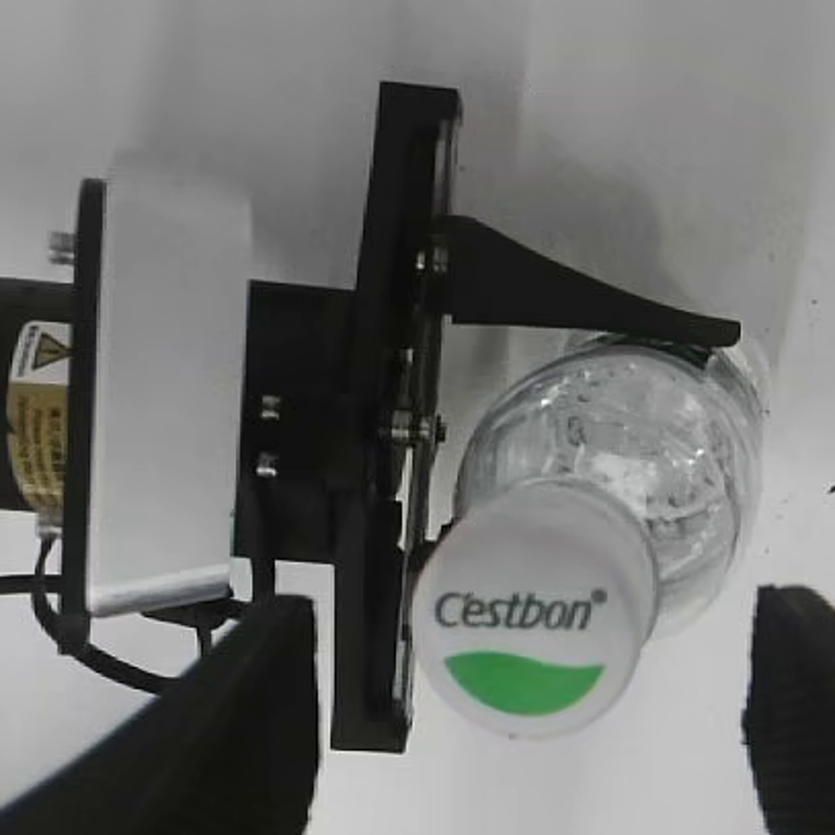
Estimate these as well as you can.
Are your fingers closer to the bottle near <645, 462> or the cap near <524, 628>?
the cap
